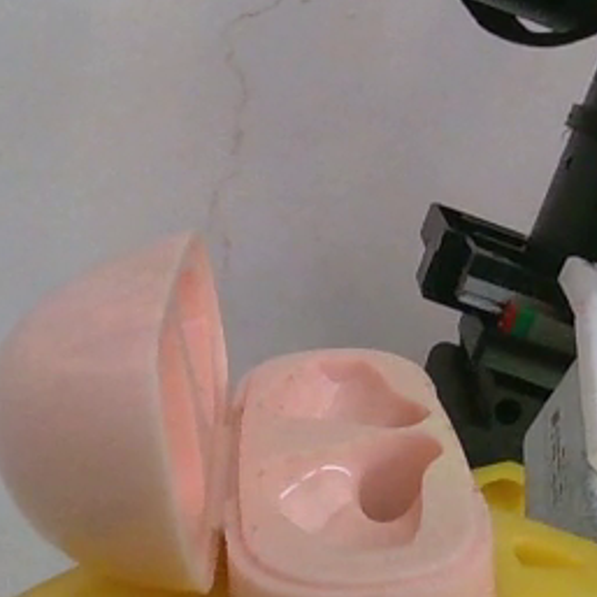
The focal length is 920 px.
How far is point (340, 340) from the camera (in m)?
0.305
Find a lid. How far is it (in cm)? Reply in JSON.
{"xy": [108, 393], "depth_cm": 6.2}
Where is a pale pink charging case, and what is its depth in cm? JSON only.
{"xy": [335, 479], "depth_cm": 7.3}
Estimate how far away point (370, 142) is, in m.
0.396
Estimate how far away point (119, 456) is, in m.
0.062
